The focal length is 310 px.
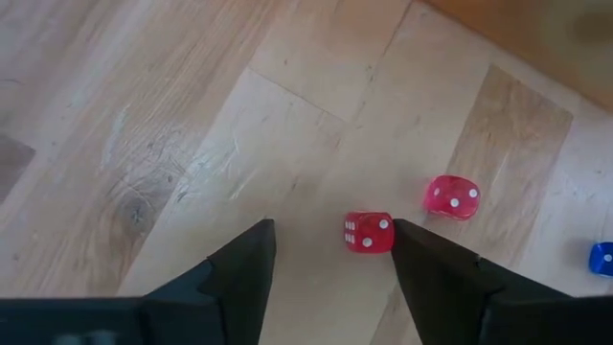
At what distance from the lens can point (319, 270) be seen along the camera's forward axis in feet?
0.369

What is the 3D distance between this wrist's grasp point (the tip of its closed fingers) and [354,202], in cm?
1.3

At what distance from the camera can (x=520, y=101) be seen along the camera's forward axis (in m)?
0.133

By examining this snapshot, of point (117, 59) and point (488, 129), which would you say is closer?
point (117, 59)

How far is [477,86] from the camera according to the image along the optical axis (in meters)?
0.130

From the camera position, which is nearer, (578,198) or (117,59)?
(117,59)

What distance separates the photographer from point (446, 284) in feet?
0.239

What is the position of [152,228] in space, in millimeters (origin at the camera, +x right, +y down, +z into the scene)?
(-52, 18, 103)

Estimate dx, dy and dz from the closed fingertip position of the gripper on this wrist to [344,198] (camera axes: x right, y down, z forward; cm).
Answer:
(0.3, -1.0, 0.6)

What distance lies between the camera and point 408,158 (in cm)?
12.2

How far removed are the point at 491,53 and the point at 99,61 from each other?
153 millimetres

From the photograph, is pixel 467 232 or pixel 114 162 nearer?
pixel 114 162

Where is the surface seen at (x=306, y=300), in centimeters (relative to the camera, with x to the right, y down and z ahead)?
(-0.1, 4.5, 11.1)

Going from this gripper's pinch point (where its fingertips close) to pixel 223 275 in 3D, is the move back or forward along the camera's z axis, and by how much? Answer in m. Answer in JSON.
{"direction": "back", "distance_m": 0.043}

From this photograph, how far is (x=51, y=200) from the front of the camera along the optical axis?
9.8cm

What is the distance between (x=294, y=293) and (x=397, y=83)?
0.089 meters

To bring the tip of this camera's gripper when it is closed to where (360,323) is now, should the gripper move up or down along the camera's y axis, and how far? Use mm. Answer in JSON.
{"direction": "down", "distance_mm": 35}

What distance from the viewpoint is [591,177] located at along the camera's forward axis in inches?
5.38

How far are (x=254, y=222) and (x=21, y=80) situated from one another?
0.088m

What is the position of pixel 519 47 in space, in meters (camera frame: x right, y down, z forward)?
(0.089, -0.054, 0.129)

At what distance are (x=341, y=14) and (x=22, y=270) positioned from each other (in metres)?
0.140

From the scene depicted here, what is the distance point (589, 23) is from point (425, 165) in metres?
0.072

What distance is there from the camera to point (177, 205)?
0.105 m

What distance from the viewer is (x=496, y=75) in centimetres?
13.2

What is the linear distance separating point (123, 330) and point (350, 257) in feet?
0.289
